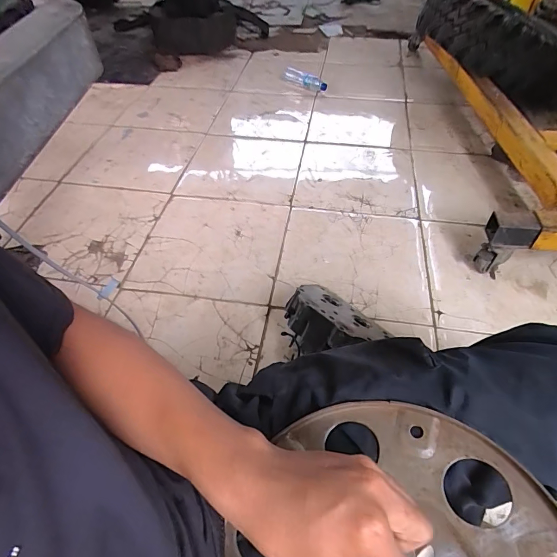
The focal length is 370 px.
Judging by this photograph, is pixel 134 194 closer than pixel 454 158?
Yes

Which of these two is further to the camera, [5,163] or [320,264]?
[320,264]

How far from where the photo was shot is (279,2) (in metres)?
2.23

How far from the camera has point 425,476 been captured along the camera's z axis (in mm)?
302

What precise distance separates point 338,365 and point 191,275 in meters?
0.69

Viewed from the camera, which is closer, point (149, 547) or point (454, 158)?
point (149, 547)

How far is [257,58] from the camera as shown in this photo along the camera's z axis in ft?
6.15

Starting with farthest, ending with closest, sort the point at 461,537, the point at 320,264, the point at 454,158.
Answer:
1. the point at 454,158
2. the point at 320,264
3. the point at 461,537

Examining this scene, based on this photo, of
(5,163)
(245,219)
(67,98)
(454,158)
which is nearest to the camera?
(5,163)

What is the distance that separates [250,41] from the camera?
1.94 meters

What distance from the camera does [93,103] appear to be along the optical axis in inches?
61.65

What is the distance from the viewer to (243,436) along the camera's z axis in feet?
0.91

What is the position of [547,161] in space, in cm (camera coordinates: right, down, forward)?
(78.5, -34.2, 108.5)

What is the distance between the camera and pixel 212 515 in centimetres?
29.1

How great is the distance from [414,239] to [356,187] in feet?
0.85

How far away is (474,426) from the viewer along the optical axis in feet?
1.03

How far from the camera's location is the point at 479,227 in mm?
1116

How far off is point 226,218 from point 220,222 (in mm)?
29

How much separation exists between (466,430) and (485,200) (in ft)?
3.58

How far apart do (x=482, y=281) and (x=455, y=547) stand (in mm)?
840

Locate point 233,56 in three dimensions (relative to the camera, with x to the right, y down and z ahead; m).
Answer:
(-0.220, -1.092, 1.834)

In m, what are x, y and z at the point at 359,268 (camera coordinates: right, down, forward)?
(0.232, -0.029, 1.068)

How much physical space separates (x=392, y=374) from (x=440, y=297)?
27.25 inches
